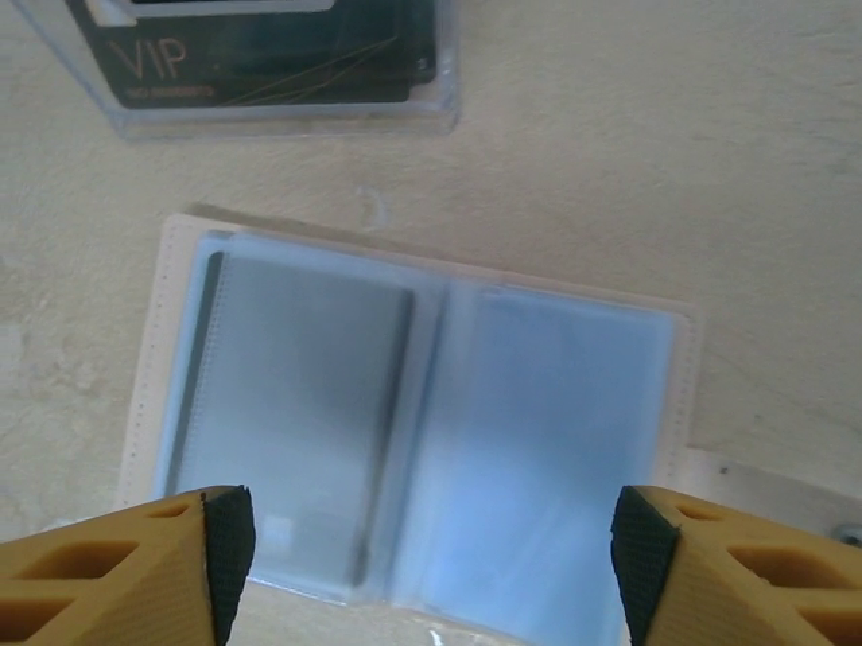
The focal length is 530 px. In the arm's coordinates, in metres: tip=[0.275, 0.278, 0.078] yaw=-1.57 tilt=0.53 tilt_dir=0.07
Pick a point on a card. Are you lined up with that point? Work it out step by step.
Card: pixel (296, 404)
Going straight down, the gripper lands at: (440, 448)
Gap right in the picture ≈ -0.041 m
Gap up in the picture ≈ 0.013 m
Picture right, in the arm's axes = (cos(yaw), sin(yaw)) = (cos(-1.57), sin(-1.57)) = (0.001, -1.000)
Picture up, in the arm's axes = (-sin(yaw), cos(yaw)) = (1.000, 0.001)
Move = gap right × picture right + gap up × picture up = -0.041 × (0.001, -1.000) + 0.013 × (1.000, 0.001) = (0.013, 0.041) m
New position = tip + move = (0.275, 0.278) + (0.013, 0.041) = (0.288, 0.319) m
Length of the move = √(0.013² + 0.041²) = 0.043 m
Lined up (within 0.02 m)? 0.043 ≥ 0.02, so no
